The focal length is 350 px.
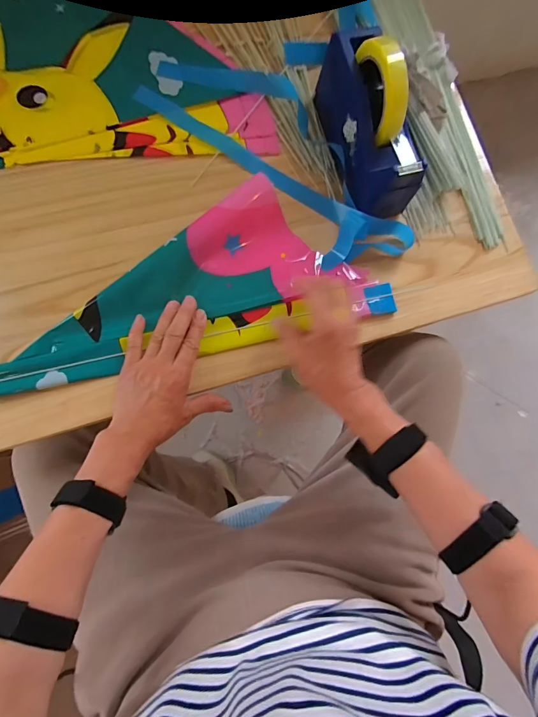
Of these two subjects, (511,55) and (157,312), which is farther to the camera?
(511,55)

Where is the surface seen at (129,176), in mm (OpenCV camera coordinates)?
(-186, -242, 471)

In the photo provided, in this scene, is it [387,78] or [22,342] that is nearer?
[387,78]

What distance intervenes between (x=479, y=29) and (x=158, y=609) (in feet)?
6.427

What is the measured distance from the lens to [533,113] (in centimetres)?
126.4

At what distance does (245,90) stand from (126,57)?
0.546 ft

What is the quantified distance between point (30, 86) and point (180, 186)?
22.9cm

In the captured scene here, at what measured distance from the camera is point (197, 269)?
449 millimetres

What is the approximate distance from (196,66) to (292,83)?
136mm

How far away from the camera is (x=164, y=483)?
23.45 inches

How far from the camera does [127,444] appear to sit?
36.8 cm

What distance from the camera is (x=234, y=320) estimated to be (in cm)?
45.2

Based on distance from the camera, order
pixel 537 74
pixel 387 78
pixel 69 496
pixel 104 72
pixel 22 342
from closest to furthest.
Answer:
pixel 69 496 → pixel 387 78 → pixel 22 342 → pixel 104 72 → pixel 537 74

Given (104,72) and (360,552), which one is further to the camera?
(104,72)

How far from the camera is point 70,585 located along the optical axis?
289 millimetres

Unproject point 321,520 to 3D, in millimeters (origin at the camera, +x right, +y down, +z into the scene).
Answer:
(61, 189, 412)

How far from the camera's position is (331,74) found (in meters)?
0.445

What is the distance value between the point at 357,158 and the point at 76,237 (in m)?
0.375

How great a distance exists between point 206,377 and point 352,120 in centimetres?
36.2

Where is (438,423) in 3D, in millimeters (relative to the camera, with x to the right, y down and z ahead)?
(225, 87, 469)

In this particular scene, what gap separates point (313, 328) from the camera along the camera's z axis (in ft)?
1.205

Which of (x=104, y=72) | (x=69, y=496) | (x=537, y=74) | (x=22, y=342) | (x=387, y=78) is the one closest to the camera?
(x=69, y=496)

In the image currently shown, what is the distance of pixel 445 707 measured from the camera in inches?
8.41
